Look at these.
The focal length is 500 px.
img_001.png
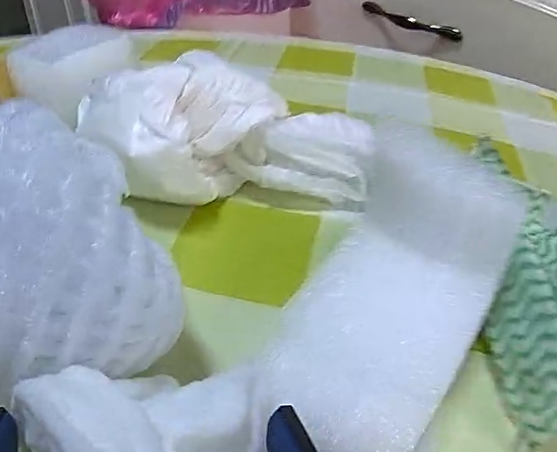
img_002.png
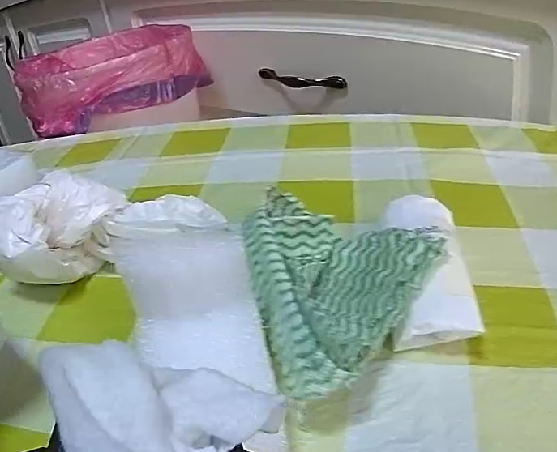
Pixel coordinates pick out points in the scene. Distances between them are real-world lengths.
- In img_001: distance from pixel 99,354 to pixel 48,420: 2 cm
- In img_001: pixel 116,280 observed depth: 11 cm
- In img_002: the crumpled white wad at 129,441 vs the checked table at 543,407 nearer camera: The crumpled white wad
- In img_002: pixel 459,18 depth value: 46 cm
